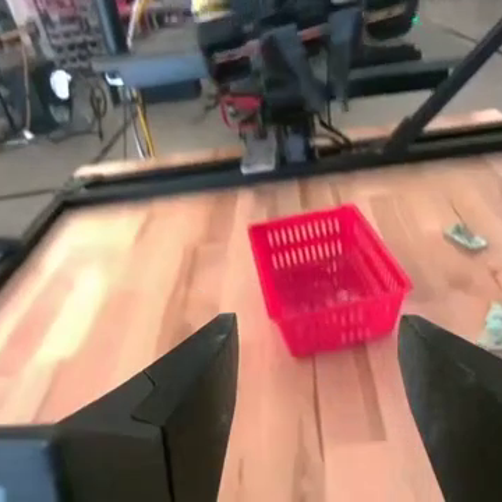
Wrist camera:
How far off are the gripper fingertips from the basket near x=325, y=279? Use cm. About 34.6 centimeters from the basket near x=325, y=279.
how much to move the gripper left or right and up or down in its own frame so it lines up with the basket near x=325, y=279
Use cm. Move the gripper 3.6 centimeters to the right and 12.2 centimeters down.
